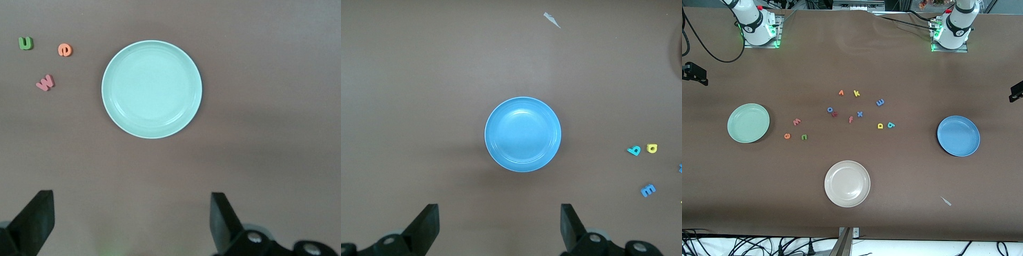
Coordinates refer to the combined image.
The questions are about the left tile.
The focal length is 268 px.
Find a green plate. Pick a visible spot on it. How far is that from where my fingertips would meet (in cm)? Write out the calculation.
Where the fingertips would meet: at (134, 198), depth ≈ 16.4 cm
Green plate: at (152, 89), depth ≈ 55.0 cm
Forward = object depth − fingertip depth = 55.0 − 16.4 = 38.6 cm
Right of the fingertips ≈ 1.1 cm
Down from the fingertips ≈ -8.3 cm
Straight-line distance = √(forward² + right² + down²) = √(38.6² + 1.1² + (-8.3)²) = 39.5 cm
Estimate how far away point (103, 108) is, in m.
0.57
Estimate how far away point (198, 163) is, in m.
0.59
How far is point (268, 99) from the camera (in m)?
0.55
